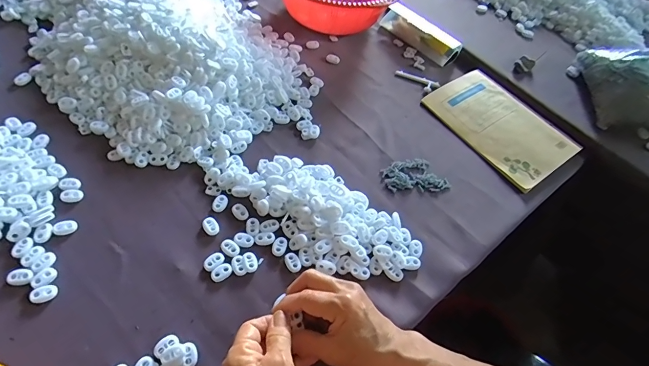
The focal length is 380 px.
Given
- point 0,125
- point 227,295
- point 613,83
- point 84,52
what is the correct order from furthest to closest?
1. point 613,83
2. point 84,52
3. point 0,125
4. point 227,295

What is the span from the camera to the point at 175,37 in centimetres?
52.6

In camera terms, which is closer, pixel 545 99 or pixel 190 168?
pixel 190 168

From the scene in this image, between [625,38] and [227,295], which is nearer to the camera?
[227,295]

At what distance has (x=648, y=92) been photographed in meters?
0.57

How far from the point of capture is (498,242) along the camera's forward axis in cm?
47.0

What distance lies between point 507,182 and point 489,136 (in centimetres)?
7.8

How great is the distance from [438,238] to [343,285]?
0.554 feet

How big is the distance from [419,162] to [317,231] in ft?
0.63

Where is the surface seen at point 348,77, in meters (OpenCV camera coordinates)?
(0.040, -0.177, 0.629)

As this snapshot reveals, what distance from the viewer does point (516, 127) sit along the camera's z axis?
57.8cm

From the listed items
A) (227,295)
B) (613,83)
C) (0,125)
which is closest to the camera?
(227,295)

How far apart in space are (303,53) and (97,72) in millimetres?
315

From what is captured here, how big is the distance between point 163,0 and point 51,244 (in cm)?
39.0

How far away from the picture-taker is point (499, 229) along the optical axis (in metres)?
0.48

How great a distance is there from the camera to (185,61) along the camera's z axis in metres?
0.52

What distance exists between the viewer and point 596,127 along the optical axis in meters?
0.59

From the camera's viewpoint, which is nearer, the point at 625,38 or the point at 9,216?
the point at 9,216

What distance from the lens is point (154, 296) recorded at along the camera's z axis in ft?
1.25

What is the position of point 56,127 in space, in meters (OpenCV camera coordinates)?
(-0.348, -0.072, 0.488)

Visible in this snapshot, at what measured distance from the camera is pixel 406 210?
1.567 ft

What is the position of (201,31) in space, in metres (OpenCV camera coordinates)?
(-0.177, -0.218, 0.542)

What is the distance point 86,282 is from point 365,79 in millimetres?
486
